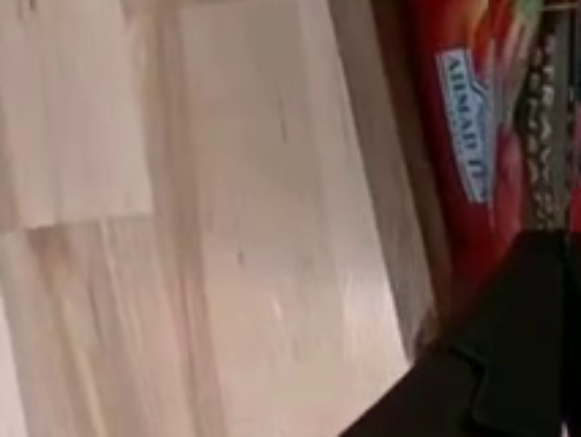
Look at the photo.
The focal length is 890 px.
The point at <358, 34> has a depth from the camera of 0.16m.
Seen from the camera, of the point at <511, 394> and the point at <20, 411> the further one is the point at <20, 411>.
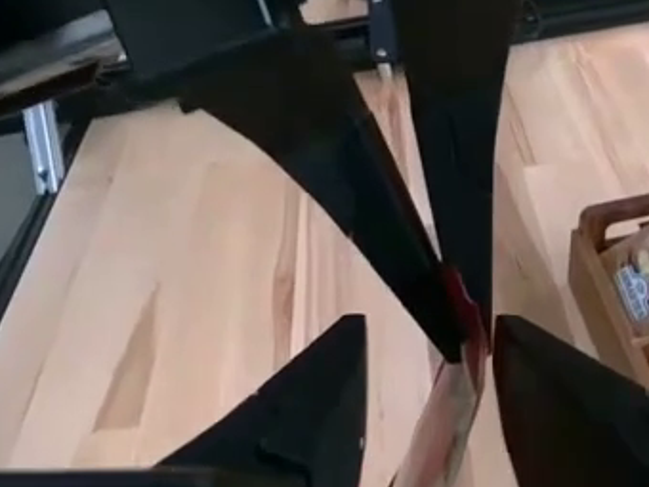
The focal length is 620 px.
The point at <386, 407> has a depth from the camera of 0.36m.
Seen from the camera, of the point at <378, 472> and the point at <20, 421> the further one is the point at <20, 421>.
